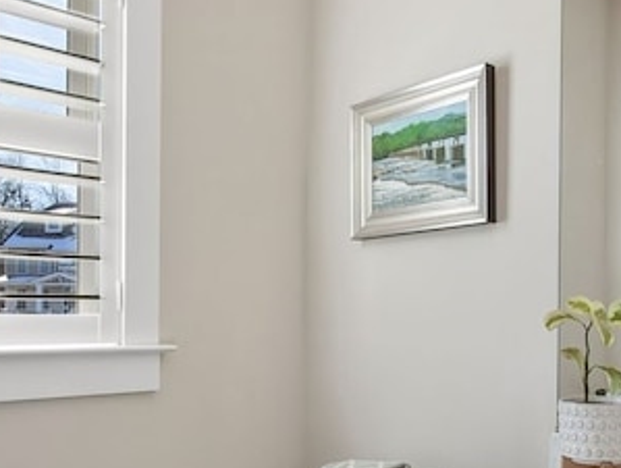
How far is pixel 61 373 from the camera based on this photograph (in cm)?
153

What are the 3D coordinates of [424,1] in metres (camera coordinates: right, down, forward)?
(0.26, -0.52, 1.76)

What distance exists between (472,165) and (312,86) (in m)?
0.63

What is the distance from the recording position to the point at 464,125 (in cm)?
160

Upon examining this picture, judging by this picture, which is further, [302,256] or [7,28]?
[302,256]

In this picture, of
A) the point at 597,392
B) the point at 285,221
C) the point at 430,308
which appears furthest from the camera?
the point at 285,221

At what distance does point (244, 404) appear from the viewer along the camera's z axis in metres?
1.83

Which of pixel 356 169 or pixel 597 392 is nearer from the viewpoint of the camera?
pixel 597 392

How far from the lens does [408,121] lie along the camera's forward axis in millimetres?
1741

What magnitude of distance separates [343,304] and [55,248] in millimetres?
697

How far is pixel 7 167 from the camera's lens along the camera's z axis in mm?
1532

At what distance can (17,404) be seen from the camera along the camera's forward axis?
1479 mm

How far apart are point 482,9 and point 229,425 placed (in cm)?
111

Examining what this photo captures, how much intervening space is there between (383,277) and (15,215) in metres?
0.82

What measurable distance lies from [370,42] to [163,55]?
50cm

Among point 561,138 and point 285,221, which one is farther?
point 285,221

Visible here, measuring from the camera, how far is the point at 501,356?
150cm

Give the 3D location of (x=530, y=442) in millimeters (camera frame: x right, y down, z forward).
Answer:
(440, 414, 1424)

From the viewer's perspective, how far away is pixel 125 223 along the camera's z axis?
1.66 meters

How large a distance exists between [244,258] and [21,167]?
56 cm

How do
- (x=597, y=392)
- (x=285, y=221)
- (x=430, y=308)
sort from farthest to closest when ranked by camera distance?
(x=285, y=221), (x=430, y=308), (x=597, y=392)

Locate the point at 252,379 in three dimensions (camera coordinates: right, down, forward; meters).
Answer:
(-0.15, 0.37, 1.86)

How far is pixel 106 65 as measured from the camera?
168 cm
